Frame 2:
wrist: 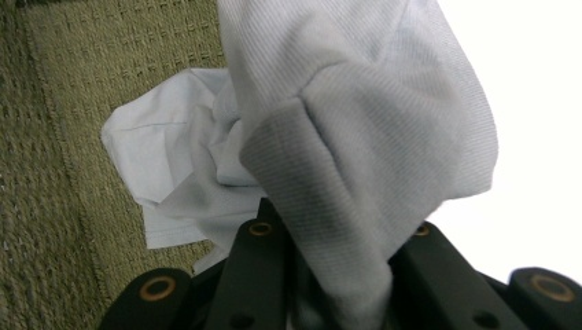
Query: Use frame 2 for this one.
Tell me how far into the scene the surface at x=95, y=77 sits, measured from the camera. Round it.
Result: 11 inches
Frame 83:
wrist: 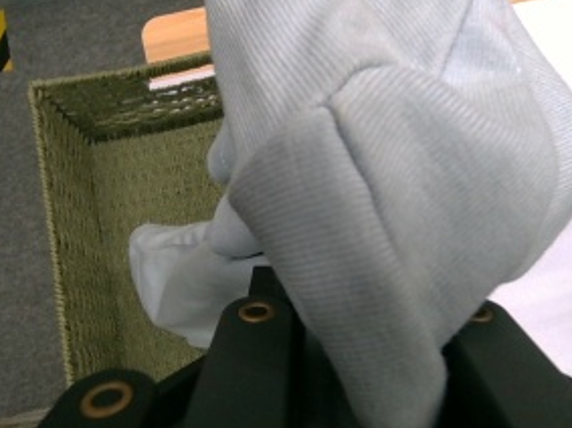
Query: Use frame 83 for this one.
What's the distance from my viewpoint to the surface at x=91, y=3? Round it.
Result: 52 inches
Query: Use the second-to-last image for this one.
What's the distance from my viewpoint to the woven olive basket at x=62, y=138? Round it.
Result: 11 inches
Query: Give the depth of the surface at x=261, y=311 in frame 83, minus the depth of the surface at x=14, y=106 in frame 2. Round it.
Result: -6 inches
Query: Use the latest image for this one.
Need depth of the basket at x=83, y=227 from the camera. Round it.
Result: 17 inches
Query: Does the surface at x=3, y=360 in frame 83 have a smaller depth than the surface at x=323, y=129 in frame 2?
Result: no
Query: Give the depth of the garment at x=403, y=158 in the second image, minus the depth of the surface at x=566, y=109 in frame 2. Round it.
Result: -10 inches
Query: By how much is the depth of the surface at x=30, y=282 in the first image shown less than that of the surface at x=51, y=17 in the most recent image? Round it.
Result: 43 inches
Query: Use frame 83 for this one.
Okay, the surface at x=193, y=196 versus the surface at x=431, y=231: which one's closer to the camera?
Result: the surface at x=431, y=231
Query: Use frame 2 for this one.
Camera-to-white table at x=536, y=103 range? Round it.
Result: 12 inches
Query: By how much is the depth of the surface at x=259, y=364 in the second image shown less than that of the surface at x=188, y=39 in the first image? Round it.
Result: 8 inches
